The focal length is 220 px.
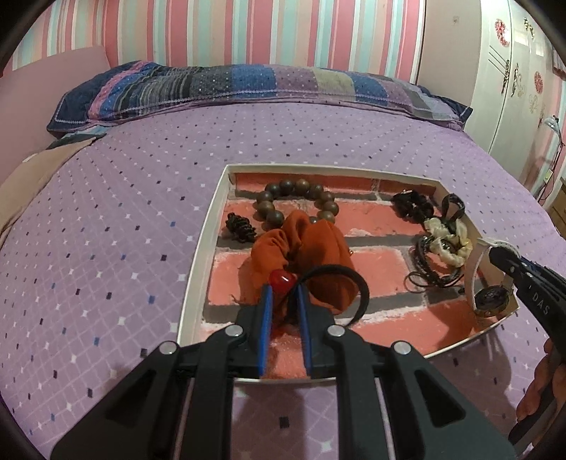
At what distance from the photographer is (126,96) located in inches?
23.93

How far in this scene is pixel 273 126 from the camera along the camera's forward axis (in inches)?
19.17

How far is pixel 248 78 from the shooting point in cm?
66.7

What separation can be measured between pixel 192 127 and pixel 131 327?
1.682ft

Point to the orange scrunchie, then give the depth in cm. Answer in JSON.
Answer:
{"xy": [311, 248], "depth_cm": 14.2}

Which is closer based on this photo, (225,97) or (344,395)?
(344,395)

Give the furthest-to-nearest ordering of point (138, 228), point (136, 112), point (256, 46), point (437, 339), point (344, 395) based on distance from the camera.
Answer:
point (256, 46), point (136, 112), point (138, 228), point (437, 339), point (344, 395)

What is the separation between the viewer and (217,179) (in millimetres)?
308

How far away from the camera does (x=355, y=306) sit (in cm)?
17.2

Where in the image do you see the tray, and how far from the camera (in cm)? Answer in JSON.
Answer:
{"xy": [198, 269], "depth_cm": 16.3}

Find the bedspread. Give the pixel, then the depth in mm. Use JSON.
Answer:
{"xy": [106, 219], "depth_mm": 234}

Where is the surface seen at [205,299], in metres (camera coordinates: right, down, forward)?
(-0.066, 0.058, 0.172)

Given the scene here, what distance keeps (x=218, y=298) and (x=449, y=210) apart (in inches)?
11.68

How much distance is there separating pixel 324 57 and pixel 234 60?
591mm

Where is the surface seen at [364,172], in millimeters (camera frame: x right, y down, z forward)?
(114, -84, 282)

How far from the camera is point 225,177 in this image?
258 millimetres

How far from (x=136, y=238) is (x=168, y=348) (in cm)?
20.7

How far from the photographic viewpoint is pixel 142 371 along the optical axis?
0.159ft

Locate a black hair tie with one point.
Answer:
(357, 283)

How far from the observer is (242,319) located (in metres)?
0.086

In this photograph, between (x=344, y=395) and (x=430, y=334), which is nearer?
(x=344, y=395)
